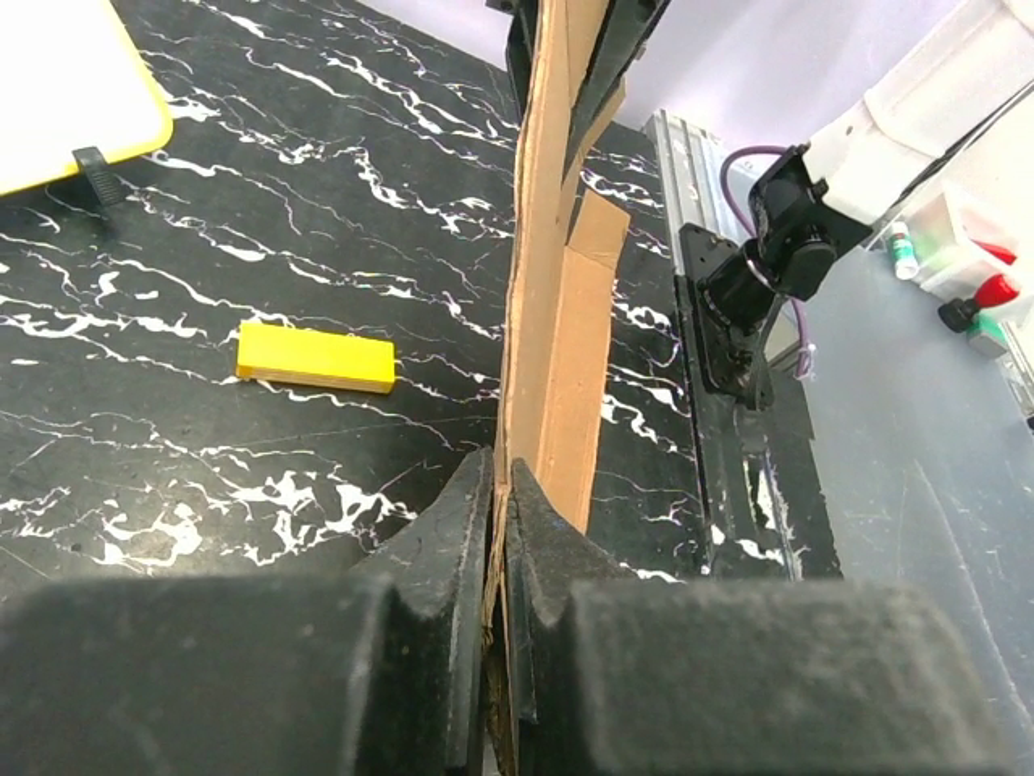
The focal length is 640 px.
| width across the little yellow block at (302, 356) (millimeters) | 31 |
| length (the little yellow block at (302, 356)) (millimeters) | 86 |
